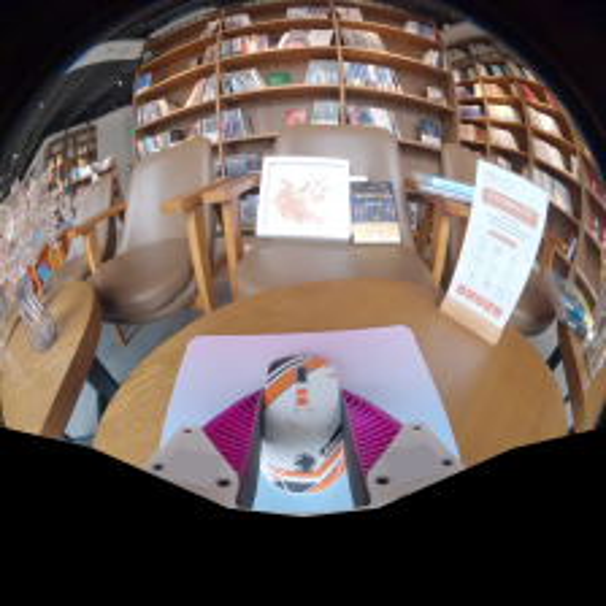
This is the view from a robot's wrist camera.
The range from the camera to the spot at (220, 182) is 649 millimeters.
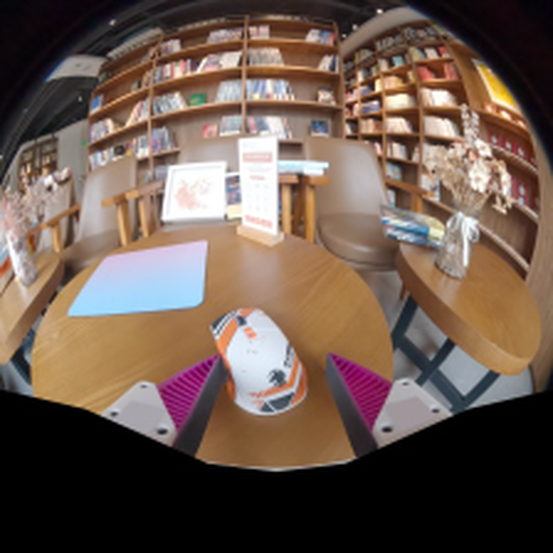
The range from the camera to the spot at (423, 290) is 325 millimeters.
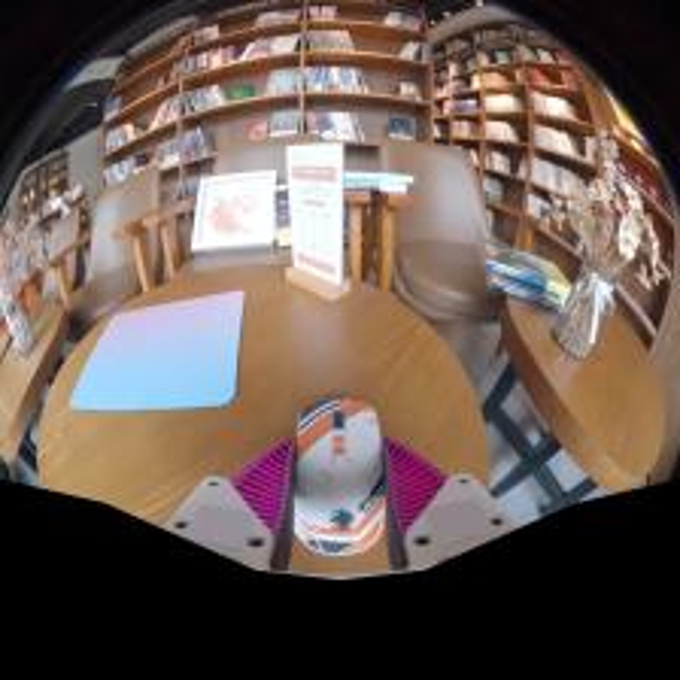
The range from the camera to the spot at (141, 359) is 267 millimeters.
